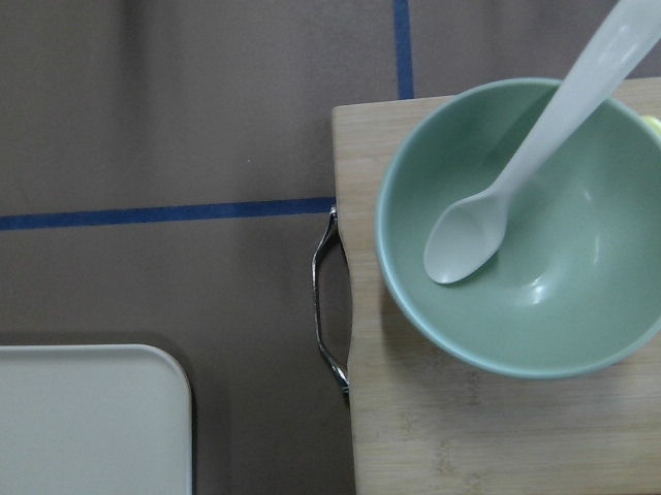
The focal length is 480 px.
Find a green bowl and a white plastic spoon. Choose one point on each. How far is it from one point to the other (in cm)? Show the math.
Green bowl: pixel (563, 303), depth: about 24.4 cm
White plastic spoon: pixel (467, 234), depth: about 25.1 cm
Difference across the image: about 5.9 cm
Depth difference = 25.1 - 24.4 = 0.7 cm
Distance = sqrt(difference across the image^2 + depth difference^2) = sqrt(5.9^2 + 0.7^2) = 5.9 cm
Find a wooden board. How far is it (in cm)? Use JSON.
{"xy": [441, 425], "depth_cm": 27.6}
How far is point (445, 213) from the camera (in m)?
0.250
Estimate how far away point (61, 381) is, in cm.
31.2
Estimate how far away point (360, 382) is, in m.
0.282
